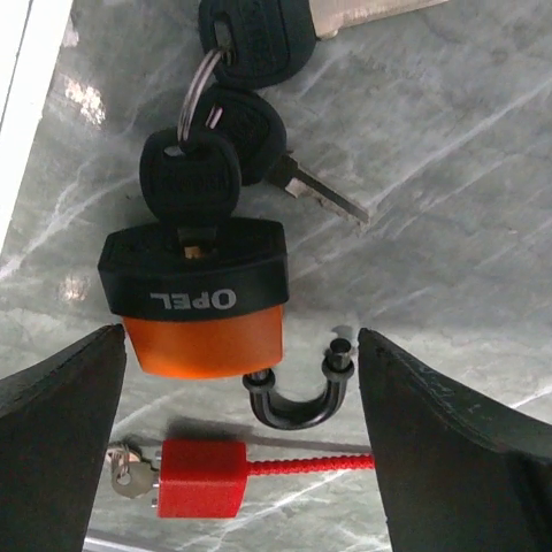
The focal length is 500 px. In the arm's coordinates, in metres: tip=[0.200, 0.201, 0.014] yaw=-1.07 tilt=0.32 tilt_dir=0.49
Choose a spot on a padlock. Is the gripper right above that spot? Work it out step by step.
Padlock: at (196, 282)
Where the gripper would land: (240, 337)
Gap right in the picture ≈ -0.010 m
Gap up in the picture ≈ 0.033 m
Picture right, in the arm's axes = (cos(yaw), sin(yaw)) = (cos(-1.07), sin(-1.07)) = (0.480, -0.877)
Picture up, in the arm's axes = (-sin(yaw), cos(yaw)) = (0.877, 0.480)
Move = gap right × picture right + gap up × picture up = -0.010 × (0.480, -0.877) + 0.033 × (0.877, 0.480) = (0.024, 0.025) m
Target = tip + move = (0.200, 0.201) + (0.024, 0.025) = (0.224, 0.226) m
Length of the move = √(0.024² + 0.025²) = 0.035 m
Lined up (within 0.02 m)? 0.035 ≥ 0.02, so no
